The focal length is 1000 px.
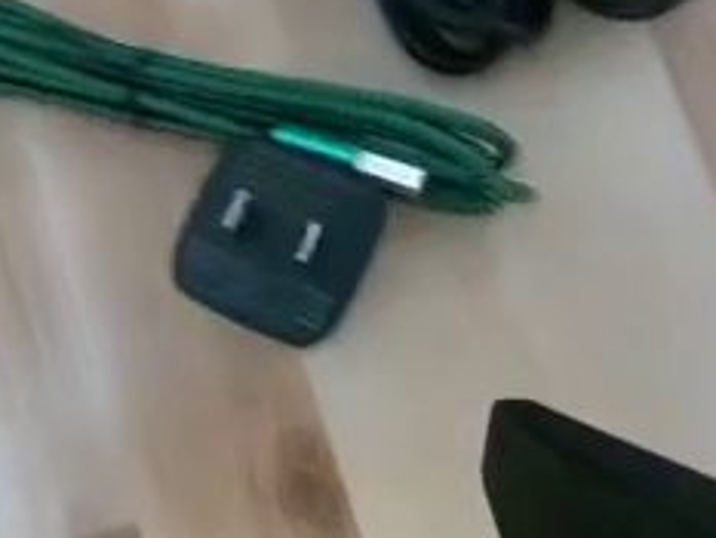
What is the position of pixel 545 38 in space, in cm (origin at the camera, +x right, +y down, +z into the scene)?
(3.7, -4.8, 22.1)

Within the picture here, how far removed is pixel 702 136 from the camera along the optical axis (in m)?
0.22

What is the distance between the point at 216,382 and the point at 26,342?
0.141 feet

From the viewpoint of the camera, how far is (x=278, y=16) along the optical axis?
0.22 m

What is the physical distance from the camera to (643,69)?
0.727 ft

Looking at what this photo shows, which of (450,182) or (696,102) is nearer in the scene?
(450,182)

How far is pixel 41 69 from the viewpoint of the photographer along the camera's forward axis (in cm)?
20.0

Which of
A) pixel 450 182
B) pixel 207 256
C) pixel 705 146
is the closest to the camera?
pixel 207 256

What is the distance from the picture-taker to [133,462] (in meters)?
0.21

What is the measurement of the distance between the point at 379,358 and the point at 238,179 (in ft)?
0.18

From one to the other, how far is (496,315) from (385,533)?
50 millimetres

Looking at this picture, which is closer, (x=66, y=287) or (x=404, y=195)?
(x=404, y=195)

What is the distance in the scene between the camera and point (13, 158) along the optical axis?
0.701ft

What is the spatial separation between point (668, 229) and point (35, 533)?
145 mm

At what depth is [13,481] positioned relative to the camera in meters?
0.21

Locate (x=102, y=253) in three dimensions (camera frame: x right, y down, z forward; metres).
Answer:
(-0.056, -0.003, 0.213)

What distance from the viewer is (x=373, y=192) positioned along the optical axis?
178 millimetres

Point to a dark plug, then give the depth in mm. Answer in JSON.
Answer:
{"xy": [281, 241], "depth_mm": 176}

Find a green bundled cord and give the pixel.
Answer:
(112, 75)
